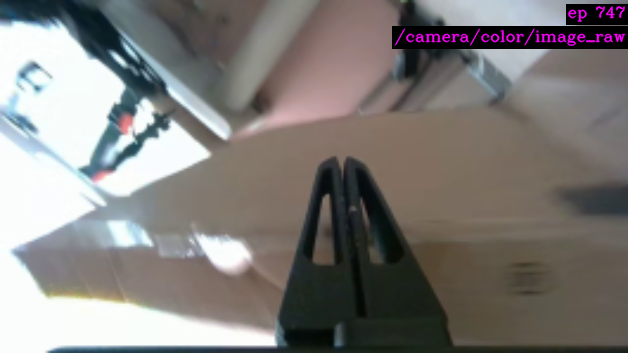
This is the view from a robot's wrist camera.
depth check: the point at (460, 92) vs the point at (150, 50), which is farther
the point at (460, 92)
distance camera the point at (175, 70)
around 88.3 cm
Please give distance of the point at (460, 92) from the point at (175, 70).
around 100.3 cm
